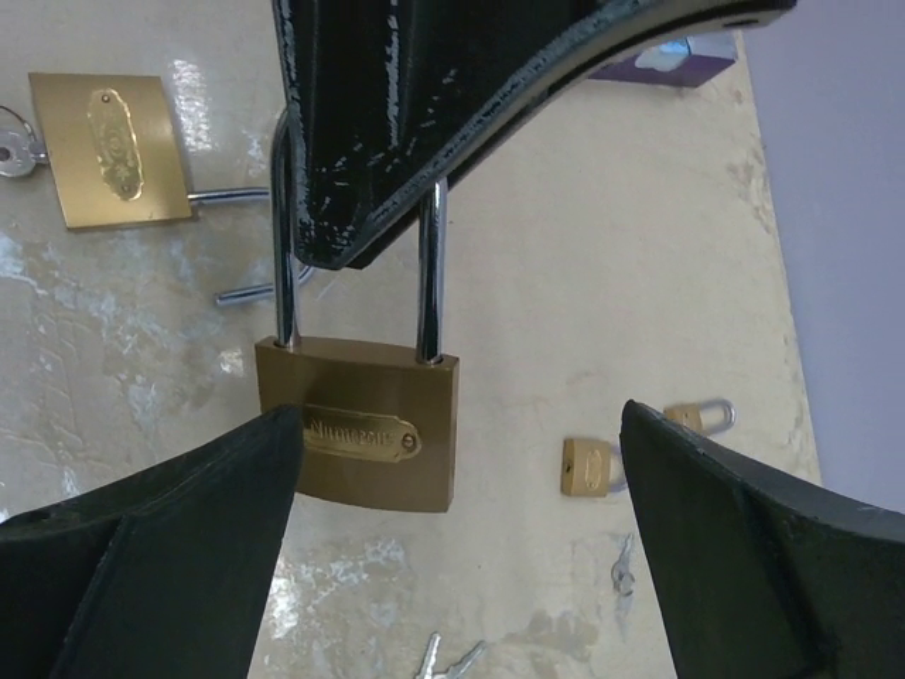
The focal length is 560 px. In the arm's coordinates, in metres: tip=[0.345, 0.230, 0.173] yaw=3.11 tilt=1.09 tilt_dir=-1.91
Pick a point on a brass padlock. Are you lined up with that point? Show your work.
Brass padlock: at (378, 402)
Going straight down, the gripper lands at: (458, 415)
Error right in the image ≈ -0.020 m
Error up in the image ≈ 0.003 m
Image right, in the arm's axes = (cos(yaw), sin(yaw)) = (cos(3.11), sin(3.11)) = (-1.000, 0.032)
Image up, in the arm's axes = (-sin(yaw), cos(yaw)) = (-0.032, -1.000)
Move = error right · image right + error up · image up = -0.020 · (-1.000, 0.032) + 0.003 · (-0.032, -1.000) = (0.020, -0.004) m
Goal = tip + move = (0.345, 0.230) + (0.020, -0.004) = (0.365, 0.226) m
Length of the move = √(0.020² + (-0.004)²) = 0.02040 m
Lined up (within 0.02 m)? 0.02040 ≥ 0.02, so no
